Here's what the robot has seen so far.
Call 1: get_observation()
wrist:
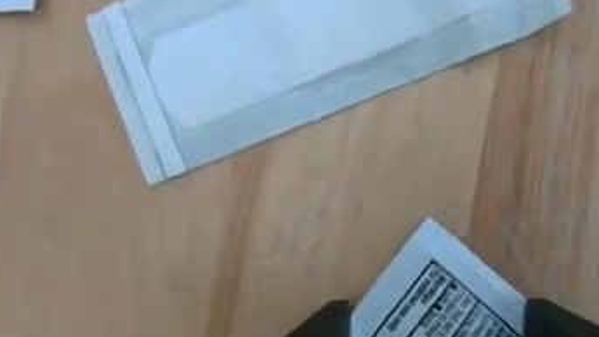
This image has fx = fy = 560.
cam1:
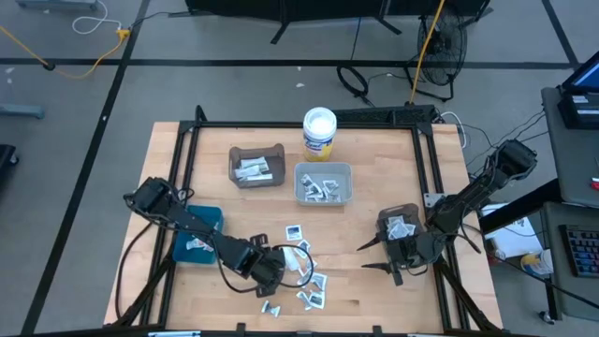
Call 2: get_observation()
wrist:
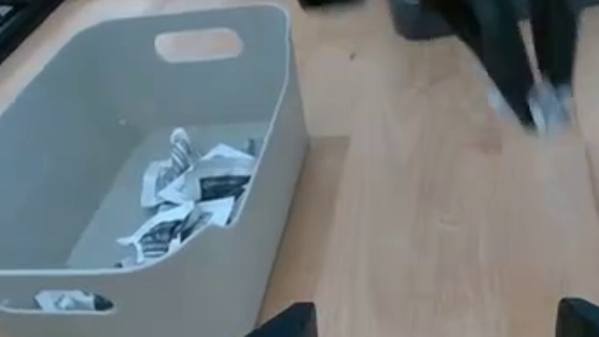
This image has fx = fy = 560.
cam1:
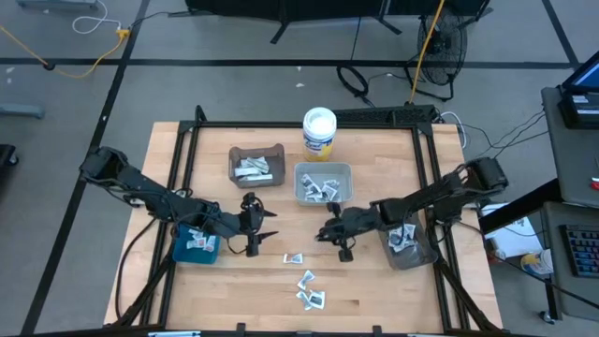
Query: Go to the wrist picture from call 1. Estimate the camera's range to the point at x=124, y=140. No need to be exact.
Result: 4 inches
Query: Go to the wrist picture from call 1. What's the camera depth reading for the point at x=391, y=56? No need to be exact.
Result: 4 inches
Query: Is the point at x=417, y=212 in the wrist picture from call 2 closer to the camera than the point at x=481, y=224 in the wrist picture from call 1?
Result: no
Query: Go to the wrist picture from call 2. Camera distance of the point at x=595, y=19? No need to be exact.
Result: 16 inches
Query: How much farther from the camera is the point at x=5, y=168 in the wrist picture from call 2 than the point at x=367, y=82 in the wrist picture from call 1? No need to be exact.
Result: 8 inches
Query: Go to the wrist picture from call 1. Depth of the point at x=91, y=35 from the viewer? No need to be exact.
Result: 4 inches
